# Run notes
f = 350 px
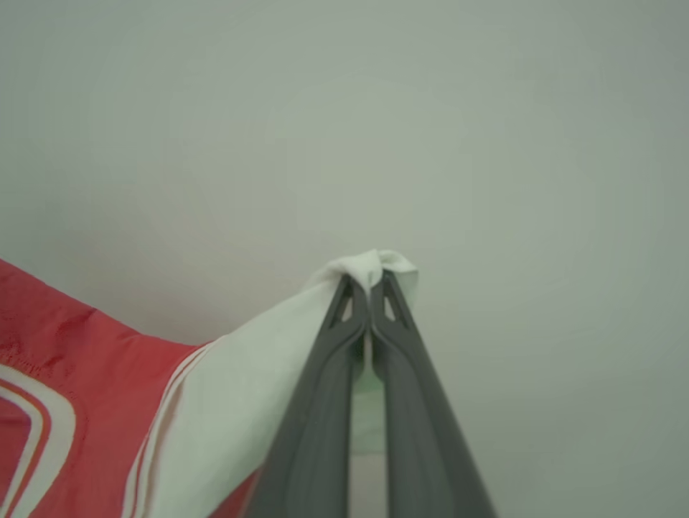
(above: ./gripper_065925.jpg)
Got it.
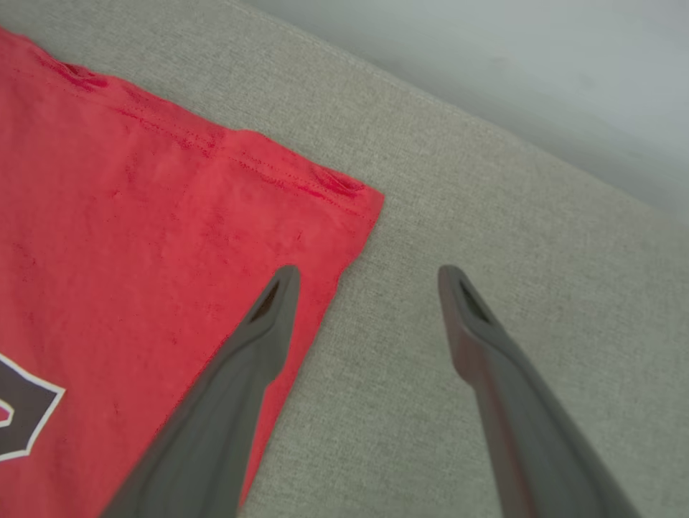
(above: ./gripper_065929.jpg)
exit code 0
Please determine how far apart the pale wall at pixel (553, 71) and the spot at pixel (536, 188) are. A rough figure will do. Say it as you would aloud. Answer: one hundred fifty-two millimetres
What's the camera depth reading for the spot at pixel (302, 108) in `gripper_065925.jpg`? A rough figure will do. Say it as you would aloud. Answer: three hundred thirty-two millimetres
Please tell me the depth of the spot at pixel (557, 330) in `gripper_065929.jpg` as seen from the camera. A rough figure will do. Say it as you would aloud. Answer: one hundred ninety-three millimetres
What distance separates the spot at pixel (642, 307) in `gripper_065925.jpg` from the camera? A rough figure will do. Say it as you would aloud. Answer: two hundred sixty-one millimetres
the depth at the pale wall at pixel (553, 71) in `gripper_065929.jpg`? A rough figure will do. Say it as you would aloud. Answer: two hundred eighty-four millimetres
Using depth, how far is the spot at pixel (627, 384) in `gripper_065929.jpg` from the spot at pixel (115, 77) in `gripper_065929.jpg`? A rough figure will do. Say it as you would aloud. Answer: three hundred thirty-six millimetres
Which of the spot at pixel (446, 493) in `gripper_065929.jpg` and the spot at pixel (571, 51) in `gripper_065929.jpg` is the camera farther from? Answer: the spot at pixel (571, 51) in `gripper_065929.jpg`
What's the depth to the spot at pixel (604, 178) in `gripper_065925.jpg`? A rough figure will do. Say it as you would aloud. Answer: two hundred fifty-six millimetres
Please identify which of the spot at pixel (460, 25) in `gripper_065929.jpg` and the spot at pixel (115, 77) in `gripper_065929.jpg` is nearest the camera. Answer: the spot at pixel (115, 77) in `gripper_065929.jpg`
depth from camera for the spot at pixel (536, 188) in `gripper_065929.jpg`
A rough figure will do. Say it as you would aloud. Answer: two hundred eight millimetres
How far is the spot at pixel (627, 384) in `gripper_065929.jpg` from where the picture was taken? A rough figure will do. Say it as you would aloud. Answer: one hundred ninety-four millimetres
